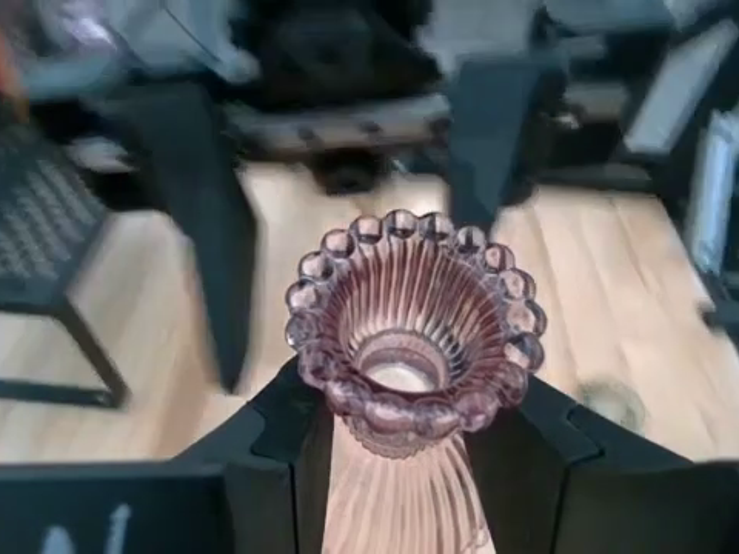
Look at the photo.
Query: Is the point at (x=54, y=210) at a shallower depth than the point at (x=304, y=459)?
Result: no
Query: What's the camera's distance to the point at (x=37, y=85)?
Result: 13.1 cm
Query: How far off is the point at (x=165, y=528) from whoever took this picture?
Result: 3.5 cm
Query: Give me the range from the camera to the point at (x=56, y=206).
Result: 31.5 cm
